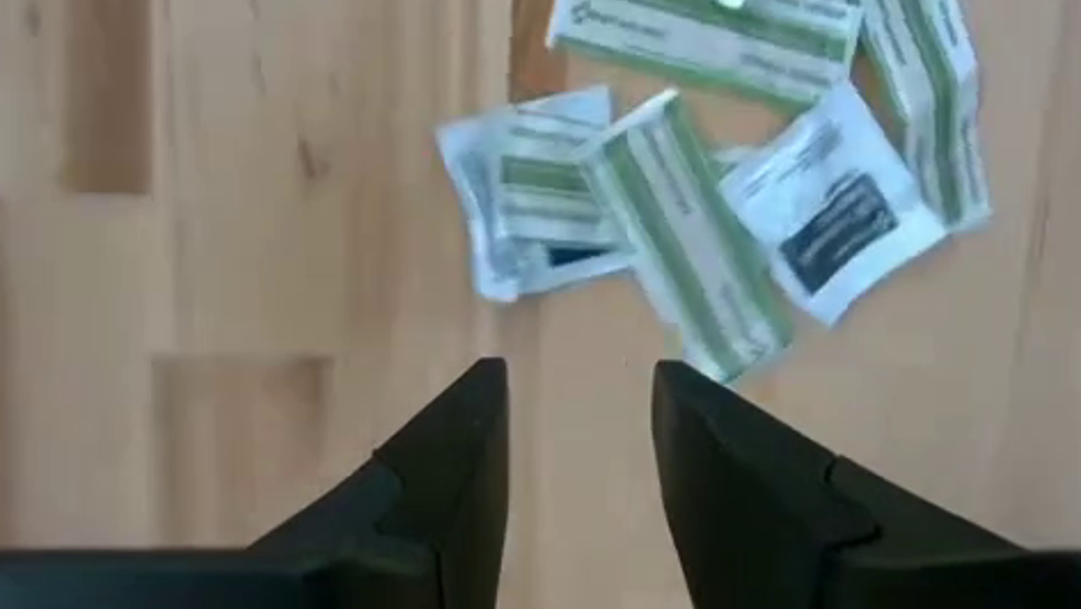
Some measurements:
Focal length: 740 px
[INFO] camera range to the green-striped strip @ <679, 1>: 199 millimetres
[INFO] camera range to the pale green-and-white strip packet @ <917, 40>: 216 millimetres
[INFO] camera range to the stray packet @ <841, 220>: 218 millimetres
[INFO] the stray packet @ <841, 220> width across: 50 millimetres
